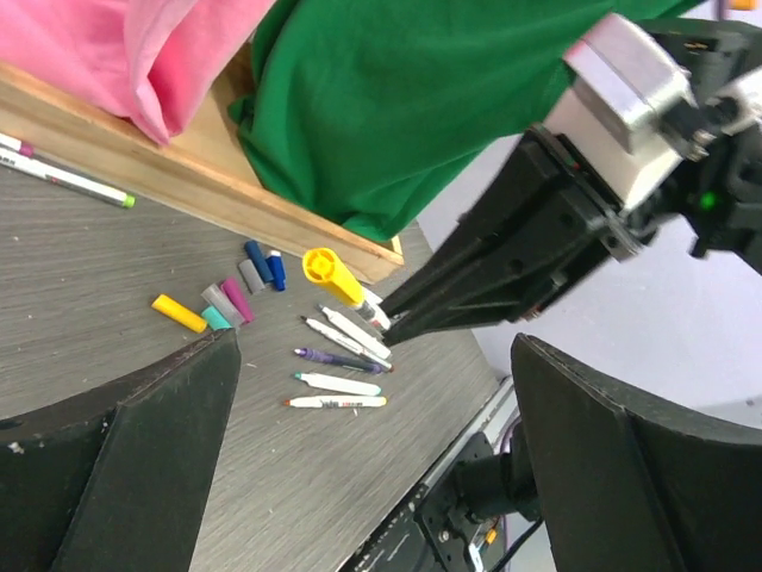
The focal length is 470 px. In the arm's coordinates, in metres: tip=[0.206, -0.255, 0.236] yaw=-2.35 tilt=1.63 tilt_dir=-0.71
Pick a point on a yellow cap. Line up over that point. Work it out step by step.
Yellow cap: pixel (324, 268)
Going straight down, the gripper lands at: (73, 502)
Gap right in the picture ~ -0.016 m, after correcting for the viewing angle (in raw pixels, the point is right of the landing spot)
Gap up in the picture ~ 0.026 m
Picture right, in the arm's axes = (cos(yaw), sin(yaw)) = (cos(-2.35), sin(-2.35)) = (-0.703, -0.711)
Picture up, in the arm's axes = (-sin(yaw), cos(yaw)) = (0.711, -0.703)
Move = gap right * picture right + gap up * picture up = -0.016 * (-0.703, -0.711) + 0.026 * (0.711, -0.703) = (0.030, -0.007) m
Target = tip + move = (0.206, -0.255) + (0.030, -0.007) = (0.236, -0.262) m
Length of the move = sqrt(0.030**2 + (-0.007)**2) = 0.031 m
Already lined up (within 0.02 m)? 0.031 >= 0.02, so no
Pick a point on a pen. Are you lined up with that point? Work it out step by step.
Pen: pixel (322, 328)
Going straight down, the gripper lands at: (73, 502)
Gap right in the picture ~ 0.145 m
Gap up in the picture ~ 0.205 m
Picture right, in the arm's axes = (cos(yaw), sin(yaw)) = (cos(-2.35), sin(-2.35)) = (-0.703, -0.711)
Picture up, in the arm's axes = (-sin(yaw), cos(yaw)) = (0.711, -0.703)
Move = gap right * picture right + gap up * picture up = 0.145 * (-0.703, -0.711) + 0.205 * (0.711, -0.703) = (0.044, -0.247) m
Target = tip + move = (0.206, -0.255) + (0.044, -0.247) = (0.250, -0.502) m
Length of the move = sqrt(0.044**2 + (-0.247)**2) = 0.251 m
Lined up (within 0.02 m)? 0.251 >= 0.02, so no
